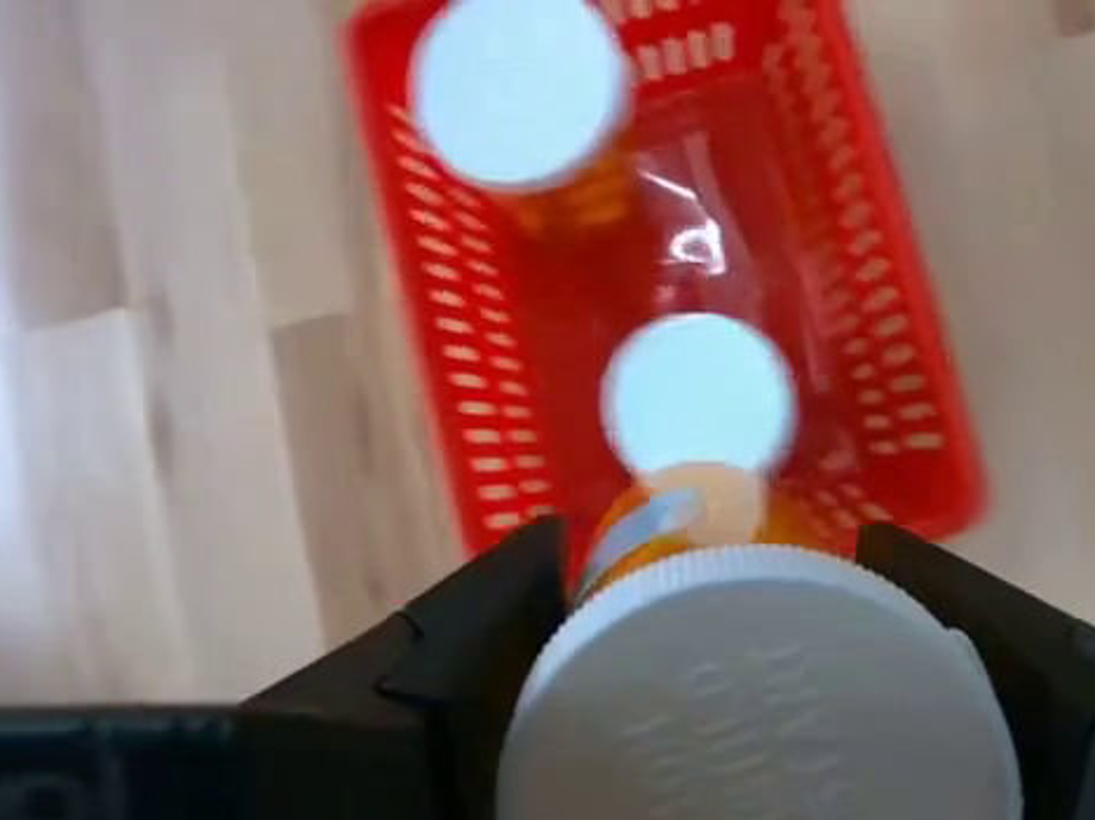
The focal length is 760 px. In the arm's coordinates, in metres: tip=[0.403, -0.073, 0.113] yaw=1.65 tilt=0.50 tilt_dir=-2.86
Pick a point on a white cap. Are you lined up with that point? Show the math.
White cap: at (756, 706)
Where the gripper would land: (724, 561)
Offset right in the image ≈ 0.003 m
Offset up in the image ≈ -0.010 m
Image right, in the arm's axes = (cos(yaw), sin(yaw)) = (cos(1.65), sin(1.65)) = (-0.079, 0.997)
Image up, in the arm's axes = (-sin(yaw), cos(yaw)) = (-0.997, -0.079)
Move = offset right * image right + offset up * image up = 0.003 * (-0.079, 0.997) + (-0.010) * (-0.997, -0.079) = (0.010, 0.004) m
Target = tip + move = (0.403, -0.073) + (0.010, 0.004) = (0.413, -0.069) m
Distance to move = sqrt(0.010^2 + 0.004^2) = 0.011 m
Lined up (within 0.02 m)? 0.011 < 0.02, so yes
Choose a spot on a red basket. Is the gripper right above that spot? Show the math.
Red basket: at (453, 268)
Where the gripper would land: (724, 561)
Offset right in the image ≈ -0.069 m
Offset up in the image ≈ 0.071 m
Image right, in the arm's axes = (cos(yaw), sin(yaw)) = (cos(1.65), sin(1.65)) = (-0.079, 0.997)
Image up, in the arm's axes = (-sin(yaw), cos(yaw)) = (-0.997, -0.079)
Move = offset right * image right + offset up * image up = -0.069 * (-0.079, 0.997) + 0.071 * (-0.997, -0.079) = (-0.065, -0.074) m
Target = tip + move = (0.403, -0.073) + (-0.065, -0.074) = (0.338, -0.147) m
Distance to move = sqrt((-0.065)^2 + (-0.074)^2) = 0.098 m
Lined up (within 0.02 m)? 0.098 >= 0.02, so no
